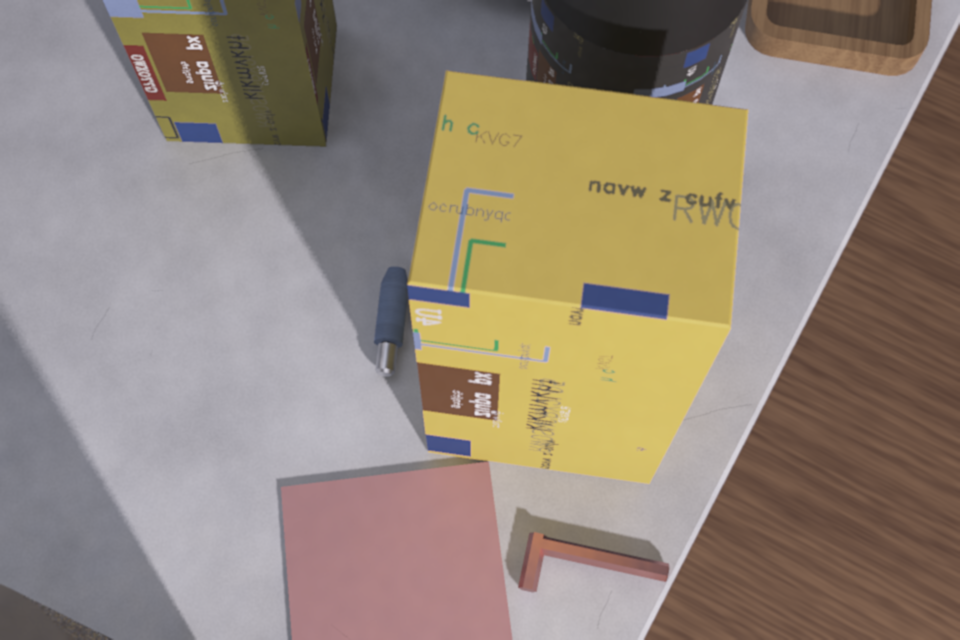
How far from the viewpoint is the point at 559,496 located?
1.749ft

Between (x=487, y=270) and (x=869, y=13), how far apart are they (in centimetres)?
33.3

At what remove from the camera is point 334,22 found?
60.3 centimetres

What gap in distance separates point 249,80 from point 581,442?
20.5 cm

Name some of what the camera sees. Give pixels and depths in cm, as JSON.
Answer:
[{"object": "box", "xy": [572, 271], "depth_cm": 37.1}]

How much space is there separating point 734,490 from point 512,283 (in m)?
1.09

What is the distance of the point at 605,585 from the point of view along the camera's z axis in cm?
52.0

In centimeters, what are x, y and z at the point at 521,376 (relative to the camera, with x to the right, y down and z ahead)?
(1.4, 1.9, 43.1)

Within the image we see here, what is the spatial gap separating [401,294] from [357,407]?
52 mm

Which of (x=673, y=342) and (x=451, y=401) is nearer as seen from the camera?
(x=673, y=342)

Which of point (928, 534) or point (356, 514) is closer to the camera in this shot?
point (356, 514)

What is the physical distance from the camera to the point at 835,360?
4.804 feet

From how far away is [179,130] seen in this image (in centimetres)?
58.1

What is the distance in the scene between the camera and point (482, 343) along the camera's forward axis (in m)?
0.41

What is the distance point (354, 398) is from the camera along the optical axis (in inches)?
21.57

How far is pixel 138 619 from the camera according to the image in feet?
1.69

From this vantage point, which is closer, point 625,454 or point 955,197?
point 625,454

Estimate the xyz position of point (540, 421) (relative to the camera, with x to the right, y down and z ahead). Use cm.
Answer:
(2.2, 3.7, 47.5)
